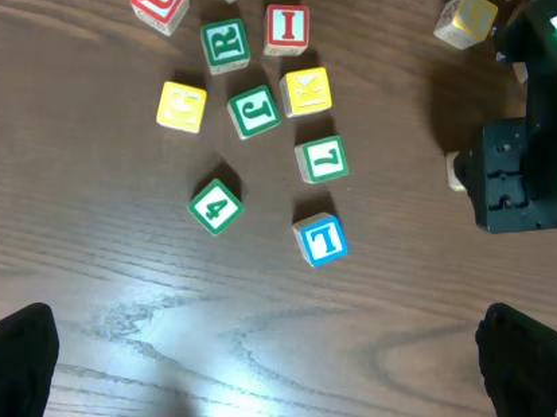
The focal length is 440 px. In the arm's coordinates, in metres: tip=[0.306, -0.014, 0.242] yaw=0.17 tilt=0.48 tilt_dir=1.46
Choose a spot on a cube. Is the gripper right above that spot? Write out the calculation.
Cube: at (253, 112)
Going straight down, the gripper lands at: (217, 221)
Error right in the image ≈ 0.025 m
Error up in the image ≈ 0.079 m
Image right, in the arm's axes = (cos(yaw), sin(yaw)) = (cos(0.17), sin(0.17)) = (0.986, 0.169)
Image up, in the arm's axes = (-sin(yaw), cos(yaw)) = (-0.169, 0.986)
Move = error right × image right + error up × image up = 0.025 × (0.986, 0.169) + 0.079 × (-0.169, 0.986) = (0.011, 0.082) m
New position = tip + move = (0.306, -0.014) + (0.011, 0.082) = (0.317, 0.068) m
Length of the move = √(0.011² + 0.082²) = 0.083 m
Lined up (within 0.02 m)? 0.083 ≥ 0.02, so no
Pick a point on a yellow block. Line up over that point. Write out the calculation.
Yellow block: at (182, 101)
Going straight down, the gripper lands at: (217, 221)
Error right in the image ≈ -0.026 m
Error up in the image ≈ 0.085 m
Image right, in the arm's axes = (cos(yaw), sin(yaw)) = (cos(0.17), sin(0.17)) = (0.986, 0.169)
Image up, in the arm's axes = (-sin(yaw), cos(yaw)) = (-0.169, 0.986)
Move = error right × image right + error up × image up = -0.026 × (0.986, 0.169) + 0.085 × (-0.169, 0.986) = (-0.040, 0.079) m
New position = tip + move = (0.306, -0.014) + (-0.040, 0.079) = (0.266, 0.065) m
Length of the move = √((-0.040)² + 0.079²) = 0.089 m
Lined up before moving (within 0.02 m)? 0.089 ≥ 0.02, so no
